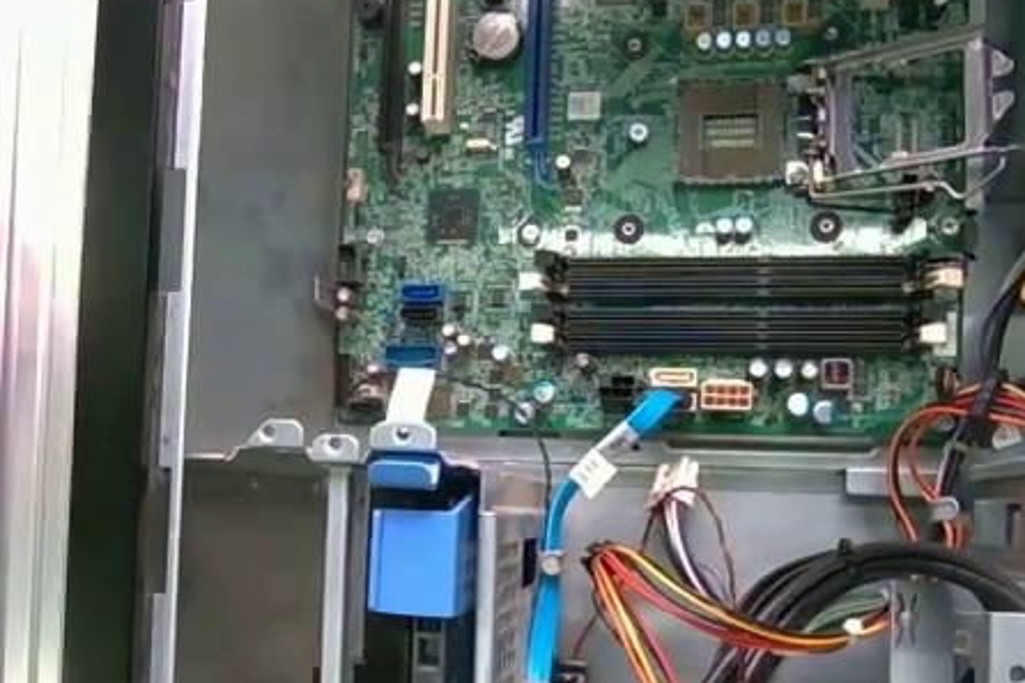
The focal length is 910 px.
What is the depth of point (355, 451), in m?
0.23
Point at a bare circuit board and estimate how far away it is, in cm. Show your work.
Location: (598, 210)
Edges: (350, 168), (947, 177)
Size in the image = √((947 − 350)² + (177 − 168)²) = 597 px
True size ≈ 23.3 cm
Depth = focal length × true size ÷ size in the image = 910 × 23.3 ÷ 597 = 35.5 cm
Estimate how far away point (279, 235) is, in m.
0.33
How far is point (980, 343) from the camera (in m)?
0.33
